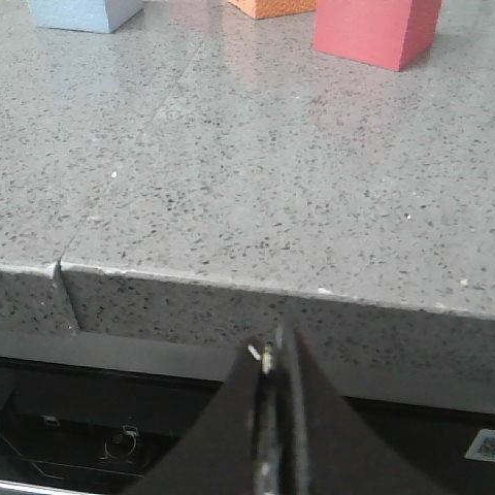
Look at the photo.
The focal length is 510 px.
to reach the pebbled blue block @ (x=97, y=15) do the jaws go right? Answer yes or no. no
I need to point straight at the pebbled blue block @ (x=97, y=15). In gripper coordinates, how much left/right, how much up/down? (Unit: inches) You'd move 4.7in to the left and 3.5in up.
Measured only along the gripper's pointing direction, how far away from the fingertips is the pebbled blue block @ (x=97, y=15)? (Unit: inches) 11.2in or so.
